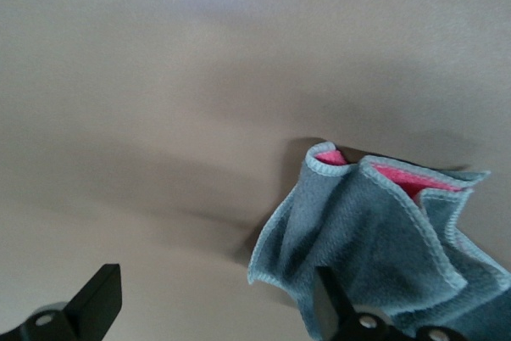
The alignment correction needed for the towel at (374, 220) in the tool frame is 8 centimetres to the right and 2 centimetres up.
